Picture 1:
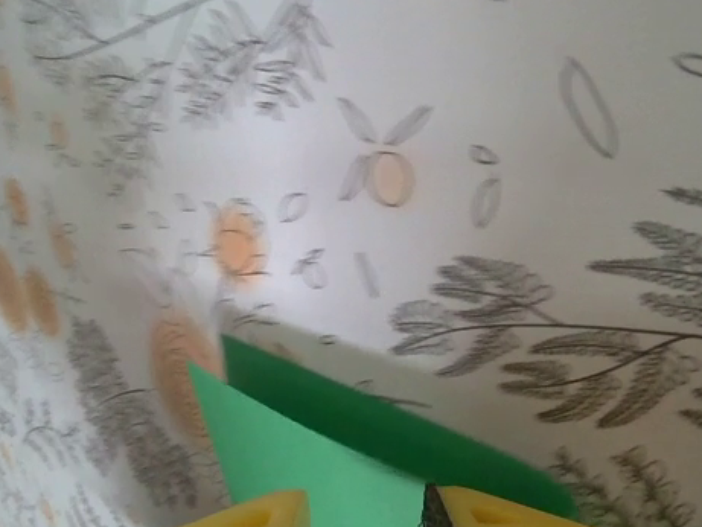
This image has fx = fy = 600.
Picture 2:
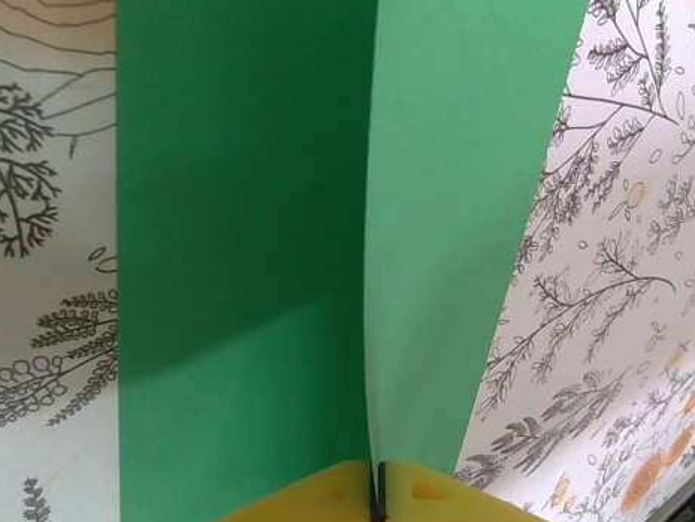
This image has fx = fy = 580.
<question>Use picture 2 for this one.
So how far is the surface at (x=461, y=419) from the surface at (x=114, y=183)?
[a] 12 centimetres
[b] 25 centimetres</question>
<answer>a</answer>
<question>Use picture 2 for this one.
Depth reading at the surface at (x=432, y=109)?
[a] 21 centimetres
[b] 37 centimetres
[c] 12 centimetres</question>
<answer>c</answer>
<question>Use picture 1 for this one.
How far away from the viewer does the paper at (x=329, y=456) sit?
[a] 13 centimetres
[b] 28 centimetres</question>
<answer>a</answer>
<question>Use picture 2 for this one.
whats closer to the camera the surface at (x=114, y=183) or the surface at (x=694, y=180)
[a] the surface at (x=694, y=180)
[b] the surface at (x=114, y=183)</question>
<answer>b</answer>
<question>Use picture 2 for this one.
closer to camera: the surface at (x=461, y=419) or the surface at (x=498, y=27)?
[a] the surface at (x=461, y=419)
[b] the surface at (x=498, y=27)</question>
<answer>b</answer>
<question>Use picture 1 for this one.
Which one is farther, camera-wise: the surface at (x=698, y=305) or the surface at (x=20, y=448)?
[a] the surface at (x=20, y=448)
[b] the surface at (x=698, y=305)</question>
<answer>a</answer>
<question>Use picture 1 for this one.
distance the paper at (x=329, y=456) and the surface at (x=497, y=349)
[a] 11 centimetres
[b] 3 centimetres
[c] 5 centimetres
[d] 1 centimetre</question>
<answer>c</answer>
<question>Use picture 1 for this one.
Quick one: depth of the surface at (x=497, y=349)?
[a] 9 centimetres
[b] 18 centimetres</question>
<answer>a</answer>
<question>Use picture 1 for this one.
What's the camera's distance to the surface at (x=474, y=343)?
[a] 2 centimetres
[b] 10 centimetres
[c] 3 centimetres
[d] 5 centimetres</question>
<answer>b</answer>
